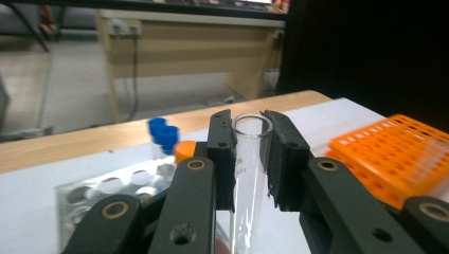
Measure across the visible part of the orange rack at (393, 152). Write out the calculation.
True span ≈ 12.8 cm
Edges: (366, 127), (435, 186)
Span in the image = sqrt((435 - 366)^2 + (186 - 127)^2) = 91 px
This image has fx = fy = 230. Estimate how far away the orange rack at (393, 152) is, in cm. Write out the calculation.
Distance = focal length * true span / span in the image = 230 * 12.8 / 91 = 32.4 cm
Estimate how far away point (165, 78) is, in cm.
239.3
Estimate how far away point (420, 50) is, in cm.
94.9
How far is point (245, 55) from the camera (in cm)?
180.6
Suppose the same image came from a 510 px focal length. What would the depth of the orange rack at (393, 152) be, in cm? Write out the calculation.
Distance = focal length * true span / span in the image = 510 * 12.8 / 91 = 71.7 cm
